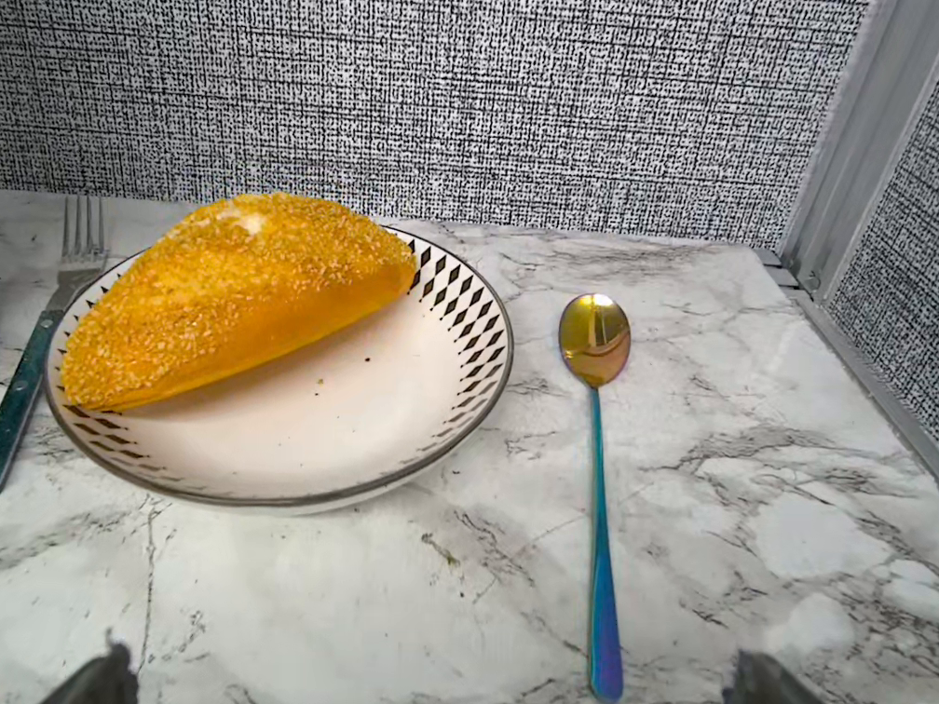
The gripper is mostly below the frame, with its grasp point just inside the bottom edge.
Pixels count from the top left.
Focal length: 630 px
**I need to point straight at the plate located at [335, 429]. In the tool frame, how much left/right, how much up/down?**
4.6 centimetres left and 7.4 centimetres down

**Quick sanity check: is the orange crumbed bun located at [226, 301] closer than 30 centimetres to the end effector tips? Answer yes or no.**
Yes

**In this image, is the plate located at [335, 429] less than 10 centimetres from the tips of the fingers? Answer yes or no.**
No

